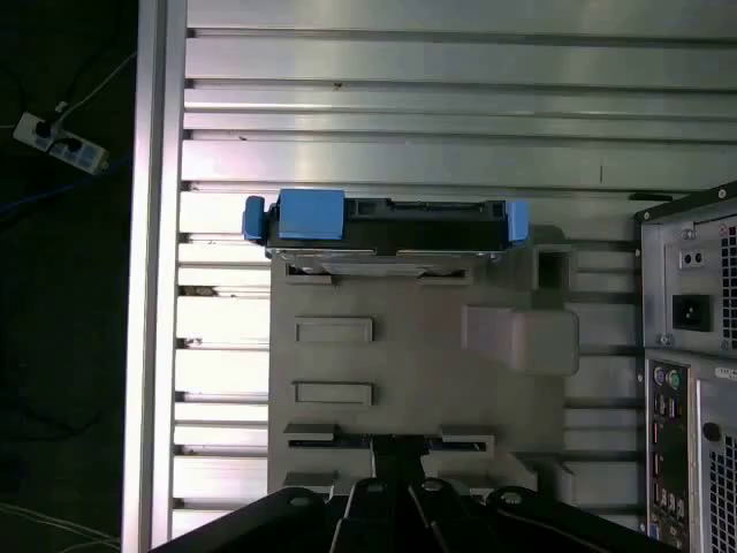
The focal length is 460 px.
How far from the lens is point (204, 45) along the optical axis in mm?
350

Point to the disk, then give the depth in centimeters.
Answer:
(390,230), 19.0 centimeters

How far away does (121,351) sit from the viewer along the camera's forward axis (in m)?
1.18

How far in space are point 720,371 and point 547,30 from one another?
270 millimetres

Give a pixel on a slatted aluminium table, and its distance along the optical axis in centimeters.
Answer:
(346, 104), 35.0 centimeters

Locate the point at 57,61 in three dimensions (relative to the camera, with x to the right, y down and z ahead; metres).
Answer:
(-0.813, -0.579, 1.190)

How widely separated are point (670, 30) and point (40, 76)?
1416 millimetres

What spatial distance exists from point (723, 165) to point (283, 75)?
0.34m

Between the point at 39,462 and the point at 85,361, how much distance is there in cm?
28.7

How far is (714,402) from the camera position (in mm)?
277

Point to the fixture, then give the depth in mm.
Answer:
(403, 370), 333 mm

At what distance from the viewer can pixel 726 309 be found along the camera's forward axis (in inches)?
10.88

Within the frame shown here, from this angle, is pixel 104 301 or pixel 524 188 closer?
pixel 524 188

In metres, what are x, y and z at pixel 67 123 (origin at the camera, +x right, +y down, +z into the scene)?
(-0.782, -0.413, 1.184)

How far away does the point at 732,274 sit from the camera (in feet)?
0.90

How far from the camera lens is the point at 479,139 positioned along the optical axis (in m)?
0.35

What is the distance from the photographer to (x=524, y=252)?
0.31 meters

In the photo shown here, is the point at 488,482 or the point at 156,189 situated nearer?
the point at 488,482

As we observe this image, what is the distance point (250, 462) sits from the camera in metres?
0.34

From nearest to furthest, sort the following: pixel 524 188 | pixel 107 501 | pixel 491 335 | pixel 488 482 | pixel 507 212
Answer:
1. pixel 507 212
2. pixel 491 335
3. pixel 488 482
4. pixel 524 188
5. pixel 107 501

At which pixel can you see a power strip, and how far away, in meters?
(51, 137), 1.144 meters
